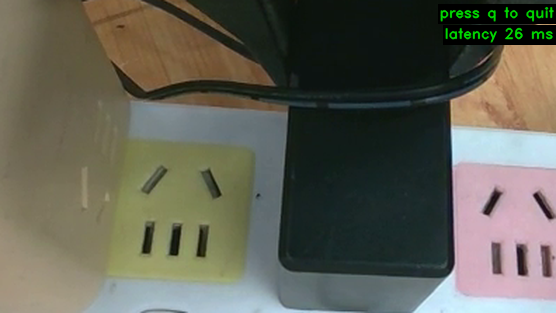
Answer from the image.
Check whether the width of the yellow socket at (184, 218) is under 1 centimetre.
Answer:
No
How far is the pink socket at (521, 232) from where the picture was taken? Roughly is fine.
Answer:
The camera is 15 centimetres from the pink socket at (521, 232).
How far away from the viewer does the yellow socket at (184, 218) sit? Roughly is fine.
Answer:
Its depth is about 14 centimetres.
